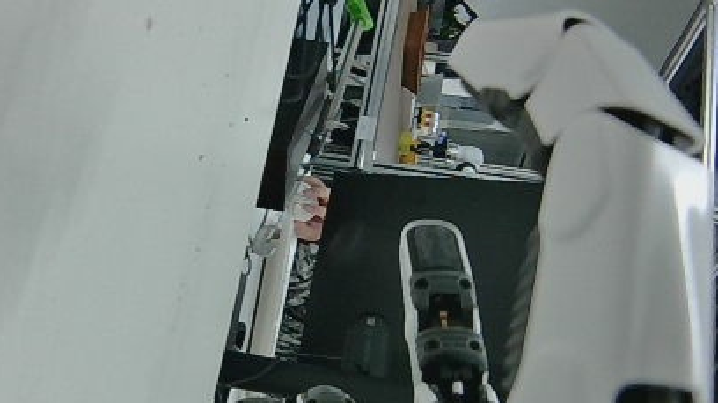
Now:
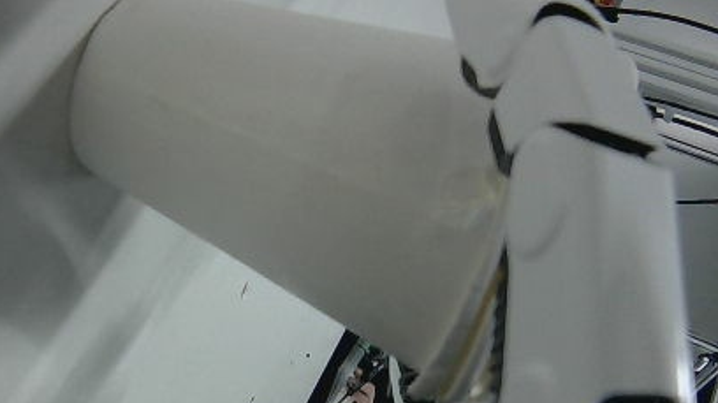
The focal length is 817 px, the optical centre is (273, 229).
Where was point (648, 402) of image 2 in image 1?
on the gripper
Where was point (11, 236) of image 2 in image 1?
out of view
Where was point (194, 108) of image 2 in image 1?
out of view
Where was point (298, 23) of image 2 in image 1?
out of view
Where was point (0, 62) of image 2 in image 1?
out of view
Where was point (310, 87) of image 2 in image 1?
out of view
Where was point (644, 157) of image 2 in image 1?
on the gripper
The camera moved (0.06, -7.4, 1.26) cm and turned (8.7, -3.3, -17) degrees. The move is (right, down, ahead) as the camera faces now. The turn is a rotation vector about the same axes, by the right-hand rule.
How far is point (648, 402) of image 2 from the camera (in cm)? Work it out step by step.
In image 1: it moves with the camera, so can't triangulate
Estimated depth ≈ 7.7 cm
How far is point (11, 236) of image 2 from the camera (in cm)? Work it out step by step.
In image 1: out of view, so can't triangulate
Estimated depth ≈ 19.9 cm
